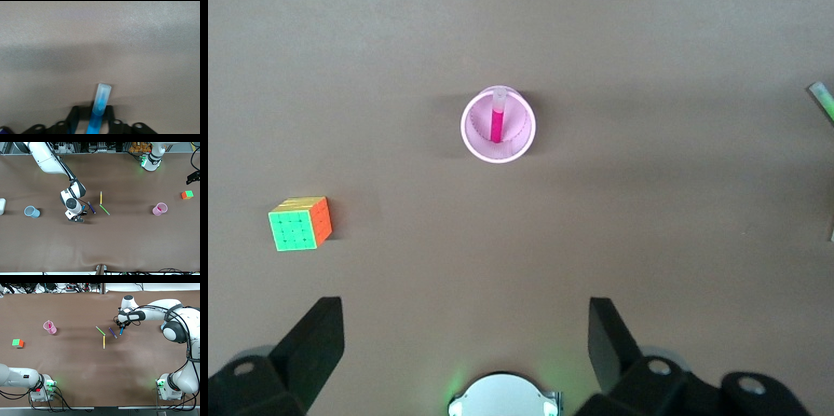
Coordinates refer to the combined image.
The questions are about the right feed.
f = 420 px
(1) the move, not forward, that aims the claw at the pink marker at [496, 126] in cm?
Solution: right: 1.5, then up: 7.9
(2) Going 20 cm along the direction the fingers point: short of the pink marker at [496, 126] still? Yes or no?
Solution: Yes
